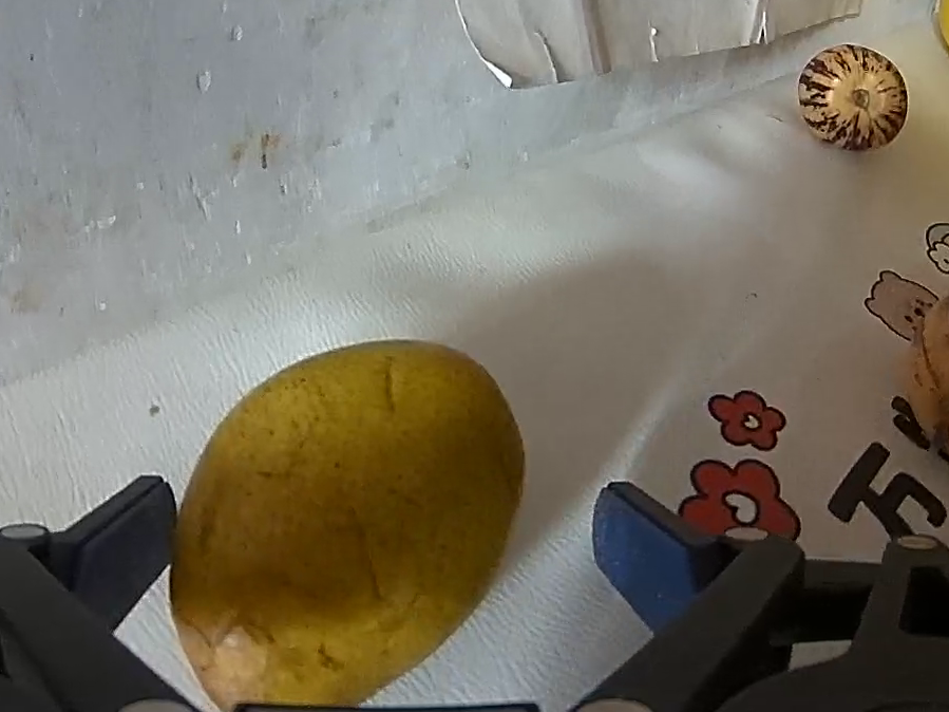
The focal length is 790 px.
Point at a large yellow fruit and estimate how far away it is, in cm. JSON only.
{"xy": [352, 503], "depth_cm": 11.0}
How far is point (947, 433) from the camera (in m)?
0.168
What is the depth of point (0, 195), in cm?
16.9
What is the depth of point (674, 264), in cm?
23.9
